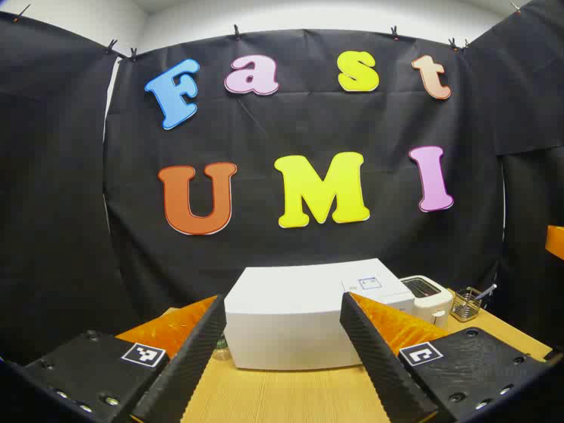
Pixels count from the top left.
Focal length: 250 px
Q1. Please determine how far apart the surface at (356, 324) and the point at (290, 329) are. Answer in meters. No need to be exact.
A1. 0.35m

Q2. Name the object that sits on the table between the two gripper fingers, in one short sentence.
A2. It is a white box.

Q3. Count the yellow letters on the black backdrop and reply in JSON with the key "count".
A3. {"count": 2}

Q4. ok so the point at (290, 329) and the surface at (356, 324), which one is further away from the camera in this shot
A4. the point at (290, 329)

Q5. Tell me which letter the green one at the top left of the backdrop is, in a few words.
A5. It's an F, but blue.

